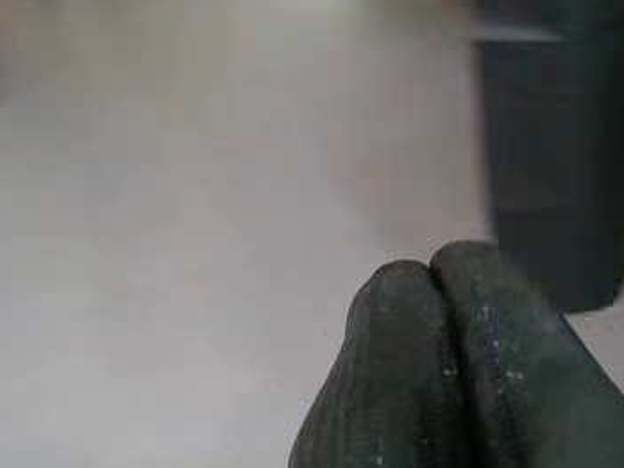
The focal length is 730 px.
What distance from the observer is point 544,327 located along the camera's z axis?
72 mm

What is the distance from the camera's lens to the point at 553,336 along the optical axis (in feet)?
0.231

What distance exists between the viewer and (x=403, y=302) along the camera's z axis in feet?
0.262

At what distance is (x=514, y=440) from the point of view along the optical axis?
0.203 feet

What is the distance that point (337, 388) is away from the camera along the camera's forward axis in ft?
0.237

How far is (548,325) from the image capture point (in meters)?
0.072

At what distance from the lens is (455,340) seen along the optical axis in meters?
0.076

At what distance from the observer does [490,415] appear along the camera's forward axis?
0.214ft
